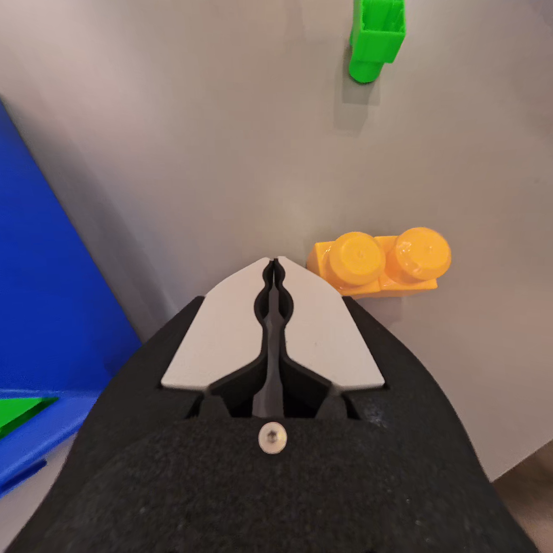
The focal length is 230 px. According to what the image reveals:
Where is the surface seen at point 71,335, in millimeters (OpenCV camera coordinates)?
(-83, 24, 94)

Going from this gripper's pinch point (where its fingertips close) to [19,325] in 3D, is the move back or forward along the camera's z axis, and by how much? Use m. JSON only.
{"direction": "back", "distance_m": 0.069}

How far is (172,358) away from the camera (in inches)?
2.77

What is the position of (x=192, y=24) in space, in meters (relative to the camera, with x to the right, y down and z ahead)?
(-0.077, -0.231, 0.213)

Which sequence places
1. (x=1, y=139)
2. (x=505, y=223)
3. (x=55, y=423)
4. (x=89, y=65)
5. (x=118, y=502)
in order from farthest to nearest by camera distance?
1. (x=89, y=65)
2. (x=505, y=223)
3. (x=1, y=139)
4. (x=55, y=423)
5. (x=118, y=502)

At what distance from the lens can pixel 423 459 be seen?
0.151 ft

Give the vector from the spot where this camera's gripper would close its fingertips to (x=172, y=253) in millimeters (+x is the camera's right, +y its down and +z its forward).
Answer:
(-74, -7, 25)

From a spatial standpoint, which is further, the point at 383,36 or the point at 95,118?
the point at 95,118

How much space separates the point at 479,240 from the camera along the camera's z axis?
0.171 meters

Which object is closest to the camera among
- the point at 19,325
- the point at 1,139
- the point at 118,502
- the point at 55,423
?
the point at 118,502

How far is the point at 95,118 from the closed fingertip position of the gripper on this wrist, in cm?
19.6

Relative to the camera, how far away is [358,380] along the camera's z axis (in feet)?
0.210

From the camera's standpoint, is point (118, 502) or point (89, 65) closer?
point (118, 502)

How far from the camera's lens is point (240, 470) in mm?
44

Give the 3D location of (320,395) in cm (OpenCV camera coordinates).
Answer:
(1.3, 3.4, 6.6)

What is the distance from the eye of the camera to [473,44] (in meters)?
0.210

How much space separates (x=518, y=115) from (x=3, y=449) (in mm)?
390

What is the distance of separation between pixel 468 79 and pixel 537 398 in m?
0.256

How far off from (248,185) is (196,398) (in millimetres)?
157

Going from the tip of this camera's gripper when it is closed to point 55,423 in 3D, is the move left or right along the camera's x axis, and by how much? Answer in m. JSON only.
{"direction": "left", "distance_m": 0.093}

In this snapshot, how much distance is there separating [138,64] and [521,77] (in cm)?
33.5

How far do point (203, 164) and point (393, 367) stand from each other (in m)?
0.187

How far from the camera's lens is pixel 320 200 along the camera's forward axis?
0.583ft

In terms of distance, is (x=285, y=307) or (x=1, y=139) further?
(x=1, y=139)

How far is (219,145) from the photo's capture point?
0.614 ft

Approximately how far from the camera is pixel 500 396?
14.9 centimetres

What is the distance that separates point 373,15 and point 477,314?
23.3 cm
